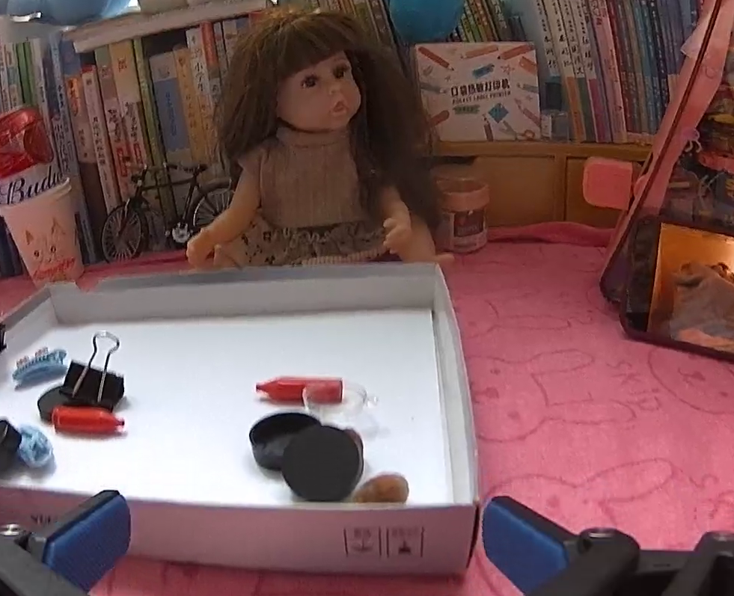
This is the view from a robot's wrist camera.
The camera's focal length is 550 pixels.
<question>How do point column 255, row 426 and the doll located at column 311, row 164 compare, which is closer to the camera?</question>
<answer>point column 255, row 426</answer>
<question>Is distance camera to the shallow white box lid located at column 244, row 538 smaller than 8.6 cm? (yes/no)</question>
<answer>no</answer>
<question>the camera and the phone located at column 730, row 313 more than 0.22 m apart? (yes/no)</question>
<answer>yes</answer>
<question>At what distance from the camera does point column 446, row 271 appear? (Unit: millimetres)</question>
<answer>454 mm</answer>
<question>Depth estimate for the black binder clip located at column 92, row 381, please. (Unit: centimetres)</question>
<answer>27.9 cm</answer>
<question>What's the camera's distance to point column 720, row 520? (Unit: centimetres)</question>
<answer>18.9 cm</answer>
